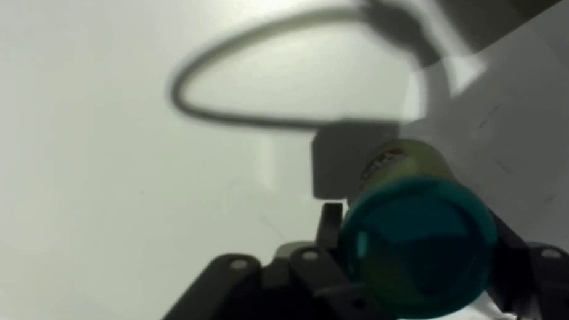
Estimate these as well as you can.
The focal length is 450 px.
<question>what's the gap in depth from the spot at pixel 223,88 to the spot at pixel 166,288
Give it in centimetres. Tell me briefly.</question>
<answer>by 5.0 centimetres</answer>
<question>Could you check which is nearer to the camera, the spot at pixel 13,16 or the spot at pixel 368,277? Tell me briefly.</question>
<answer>Should be the spot at pixel 368,277.</answer>
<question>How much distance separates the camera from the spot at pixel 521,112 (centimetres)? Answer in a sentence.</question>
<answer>It's about 16.9 centimetres away.</answer>
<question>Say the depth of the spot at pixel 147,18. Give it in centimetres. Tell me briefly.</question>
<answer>Somewhere near 18.1 centimetres.</answer>
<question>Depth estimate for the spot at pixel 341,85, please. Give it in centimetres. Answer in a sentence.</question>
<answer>It's 17.8 centimetres away.</answer>
